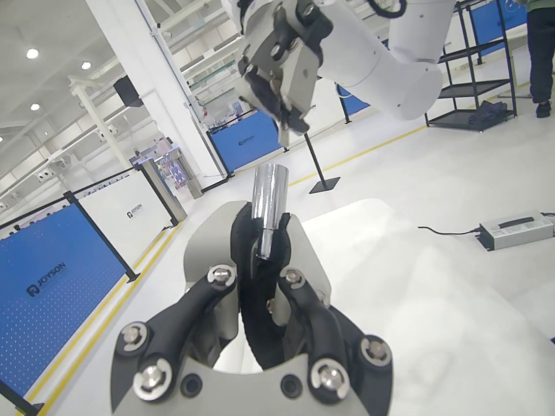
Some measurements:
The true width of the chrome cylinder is 1.7 centimeters.
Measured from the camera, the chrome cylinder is 12.7 centimeters away.
